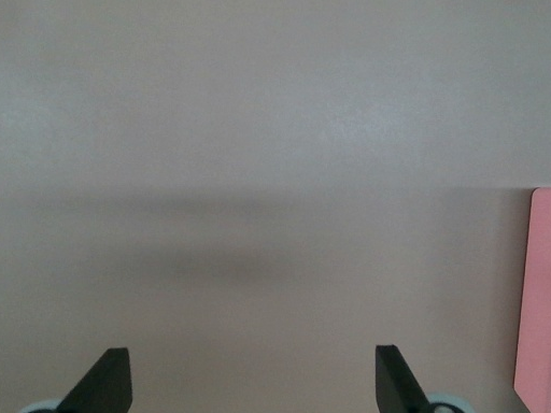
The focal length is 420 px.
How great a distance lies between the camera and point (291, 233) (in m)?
0.59

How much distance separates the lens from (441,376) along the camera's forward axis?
603 millimetres

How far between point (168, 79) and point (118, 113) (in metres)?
0.09

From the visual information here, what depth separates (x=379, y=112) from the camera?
56.4cm

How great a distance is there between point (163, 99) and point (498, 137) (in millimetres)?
464

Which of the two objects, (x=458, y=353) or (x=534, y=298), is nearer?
(x=534, y=298)

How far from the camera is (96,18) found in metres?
0.57

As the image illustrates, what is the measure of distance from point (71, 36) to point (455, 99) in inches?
21.01

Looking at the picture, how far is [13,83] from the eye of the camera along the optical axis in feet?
1.91

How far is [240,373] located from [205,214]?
24.1 cm

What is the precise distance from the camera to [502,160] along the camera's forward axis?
0.56 meters

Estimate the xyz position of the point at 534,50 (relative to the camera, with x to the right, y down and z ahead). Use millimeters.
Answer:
(347, -210, 544)

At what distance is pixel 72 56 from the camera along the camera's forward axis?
57.3cm

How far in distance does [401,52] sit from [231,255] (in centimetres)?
36.5

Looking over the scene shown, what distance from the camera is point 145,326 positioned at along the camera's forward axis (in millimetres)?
614

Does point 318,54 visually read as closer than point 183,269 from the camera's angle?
Yes

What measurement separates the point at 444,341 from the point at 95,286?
513 mm

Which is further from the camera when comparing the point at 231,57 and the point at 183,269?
the point at 183,269

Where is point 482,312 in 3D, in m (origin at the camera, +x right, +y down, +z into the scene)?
(0.296, 0.151, 0.589)

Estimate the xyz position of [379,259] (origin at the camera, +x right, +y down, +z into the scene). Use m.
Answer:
(0.147, 0.075, 0.587)

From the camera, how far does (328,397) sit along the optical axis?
2.017 feet
